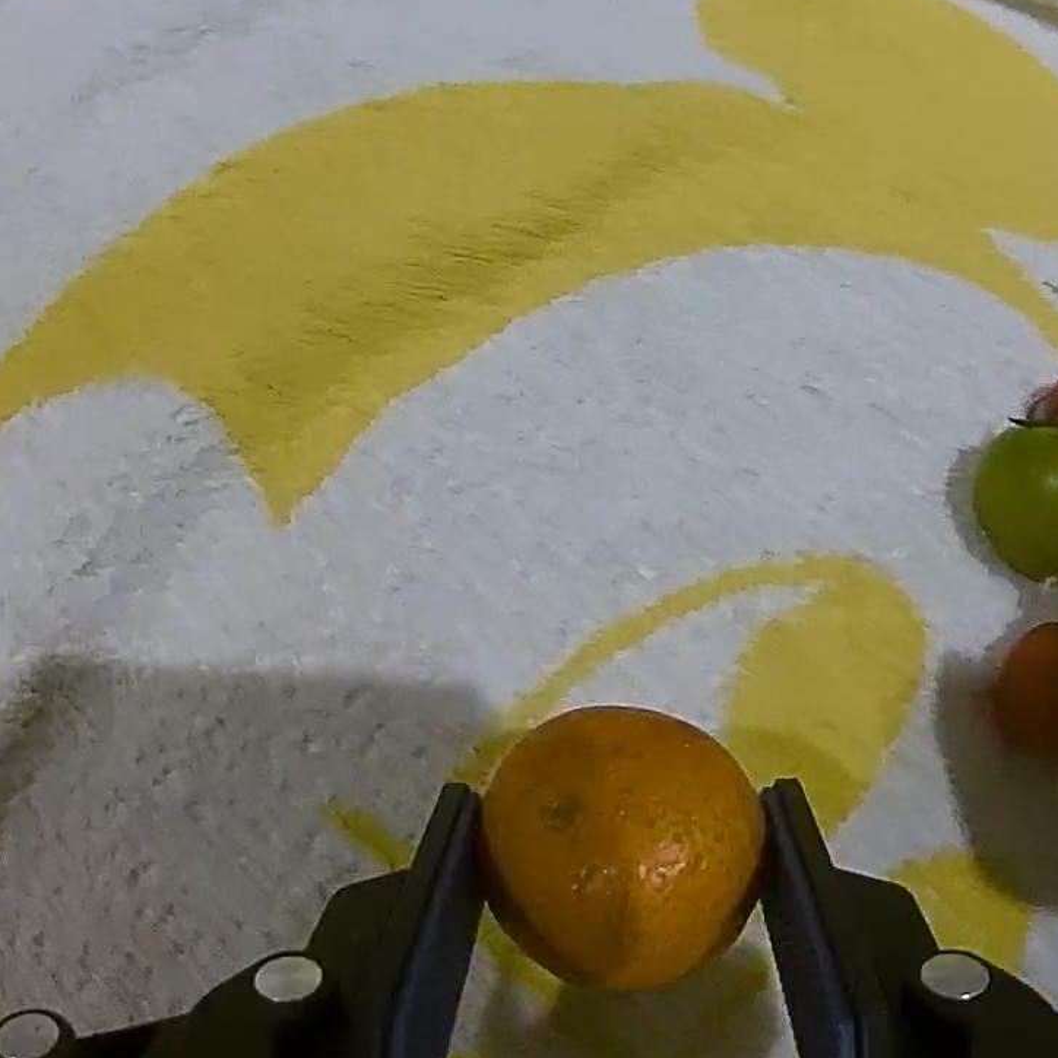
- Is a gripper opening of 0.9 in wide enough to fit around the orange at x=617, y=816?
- no
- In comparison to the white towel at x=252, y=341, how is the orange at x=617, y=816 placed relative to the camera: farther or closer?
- closer
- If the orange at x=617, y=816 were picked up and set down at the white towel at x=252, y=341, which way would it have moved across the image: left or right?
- left
